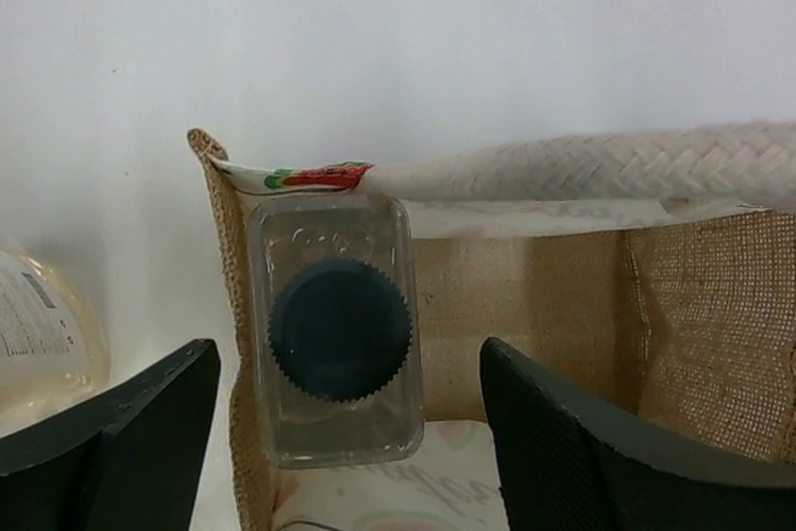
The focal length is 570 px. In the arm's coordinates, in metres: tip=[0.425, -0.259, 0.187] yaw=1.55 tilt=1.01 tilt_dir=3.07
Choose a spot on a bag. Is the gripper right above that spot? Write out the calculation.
Bag: at (521, 294)
Going straight down, the gripper lands at: (343, 352)
Error right in the image ~ 0.108 m
Error up in the image ~ 0.034 m
Image right, in the arm's axes = (cos(yaw), sin(yaw)) = (cos(1.55), sin(1.55)) = (0.021, 1.000)
Image up, in the arm's axes = (-sin(yaw), cos(yaw)) = (-1.000, 0.021)
Move = error right * image right + error up * image up = 0.108 * (0.021, 1.000) + 0.034 * (-1.000, 0.021) = (-0.032, 0.109) m
Target = tip + move = (0.425, -0.259) + (-0.032, 0.109) = (0.393, -0.150) m
Length of the move = sqrt((-0.032)**2 + 0.109**2) = 0.114 m
Lined up (within 0.02 m)? 0.114 >= 0.02, so no
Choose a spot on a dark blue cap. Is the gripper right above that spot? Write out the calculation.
Dark blue cap: at (340, 326)
Going straight down, the gripper lands at: (343, 352)
Error right in the image ~ -0.002 m
Error up in the image ~ 0.007 m
Image right, in the arm's axes = (cos(yaw), sin(yaw)) = (cos(1.55), sin(1.55)) = (0.021, 1.000)
Image up, in the arm's axes = (-sin(yaw), cos(yaw)) = (-1.000, 0.021)
Move = error right * image right + error up * image up = -0.002 * (0.021, 1.000) + 0.007 * (-1.000, 0.021) = (-0.007, -0.002) m
Target = tip + move = (0.425, -0.259) + (-0.007, -0.002) = (0.418, -0.261) m
Length of the move = sqrt((-0.007)**2 + (-0.002)**2) = 0.007 m
Lined up (within 0.02 m)? 0.007 < 0.02, so yes
